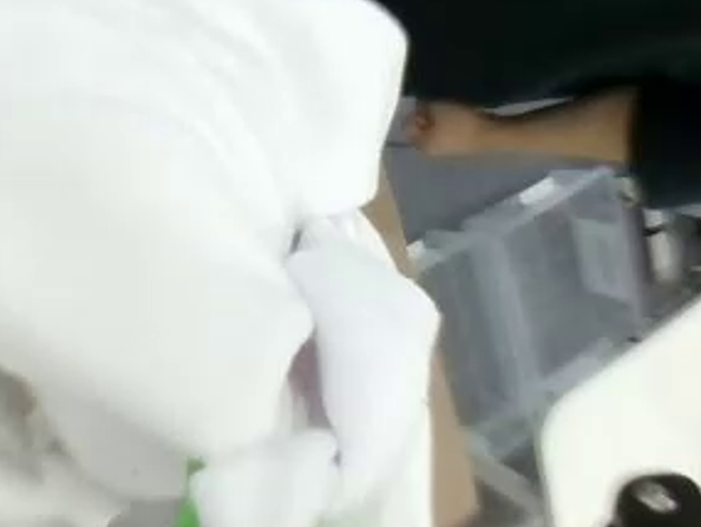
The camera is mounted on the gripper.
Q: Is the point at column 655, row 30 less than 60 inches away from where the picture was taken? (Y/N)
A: Y
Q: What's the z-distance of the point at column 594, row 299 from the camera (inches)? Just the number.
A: 85.1
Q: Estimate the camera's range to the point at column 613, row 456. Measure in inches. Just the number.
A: 42.1
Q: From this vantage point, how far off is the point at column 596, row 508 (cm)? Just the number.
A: 107.1
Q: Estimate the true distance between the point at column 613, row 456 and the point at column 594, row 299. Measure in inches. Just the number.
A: 44.8
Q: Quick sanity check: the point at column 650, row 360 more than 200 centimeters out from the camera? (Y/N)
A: N
